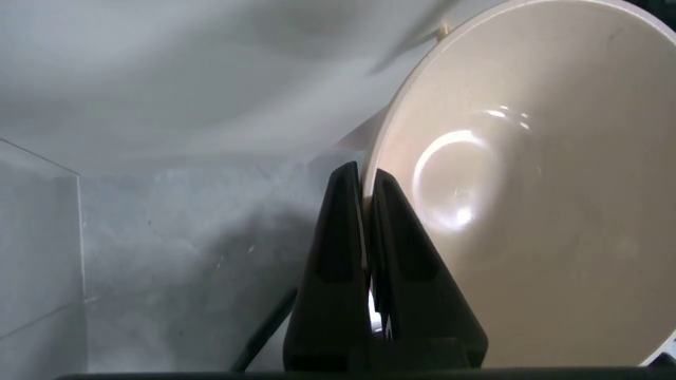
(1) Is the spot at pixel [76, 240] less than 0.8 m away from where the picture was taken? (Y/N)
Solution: Y
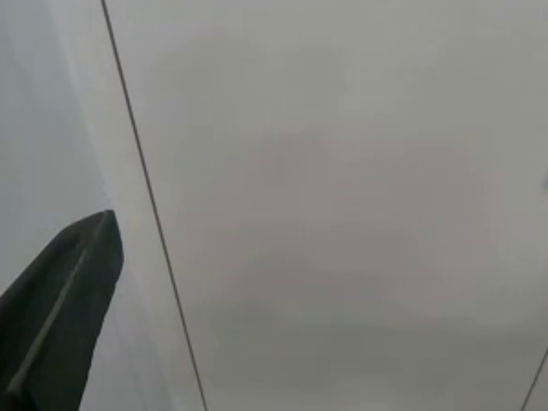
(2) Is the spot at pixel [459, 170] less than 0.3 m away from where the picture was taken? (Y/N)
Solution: N
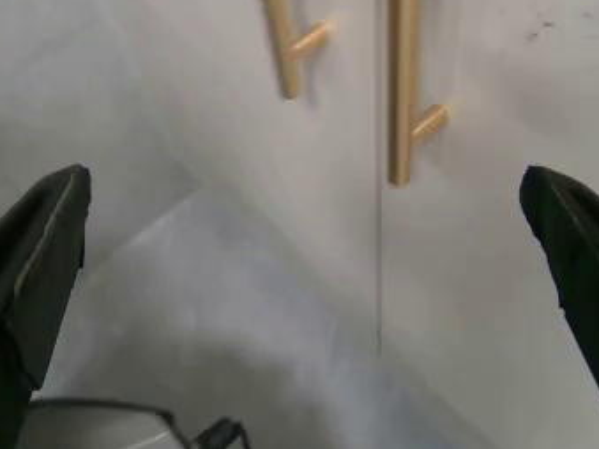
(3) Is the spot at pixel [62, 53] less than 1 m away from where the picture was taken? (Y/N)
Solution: Y
